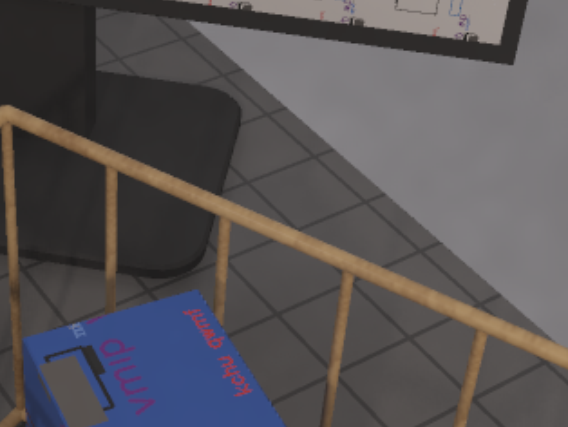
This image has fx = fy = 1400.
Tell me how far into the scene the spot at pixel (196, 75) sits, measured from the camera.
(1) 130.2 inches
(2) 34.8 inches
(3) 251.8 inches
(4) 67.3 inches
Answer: 2
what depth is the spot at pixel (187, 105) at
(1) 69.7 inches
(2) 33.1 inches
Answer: 2
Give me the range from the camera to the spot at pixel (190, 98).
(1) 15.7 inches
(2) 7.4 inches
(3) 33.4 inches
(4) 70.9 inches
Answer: 3
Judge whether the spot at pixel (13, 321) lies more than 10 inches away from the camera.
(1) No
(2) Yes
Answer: 2
